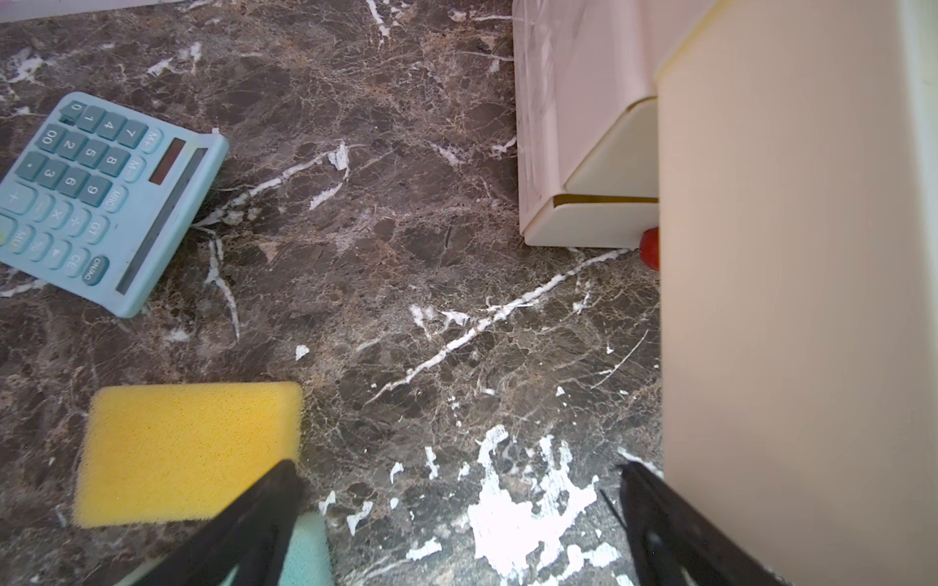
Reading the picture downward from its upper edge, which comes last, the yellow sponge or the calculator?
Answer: the yellow sponge
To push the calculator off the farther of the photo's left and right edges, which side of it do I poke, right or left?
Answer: left
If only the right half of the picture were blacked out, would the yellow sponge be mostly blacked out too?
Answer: no
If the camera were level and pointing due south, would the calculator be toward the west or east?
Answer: east
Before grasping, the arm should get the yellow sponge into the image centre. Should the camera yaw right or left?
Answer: left
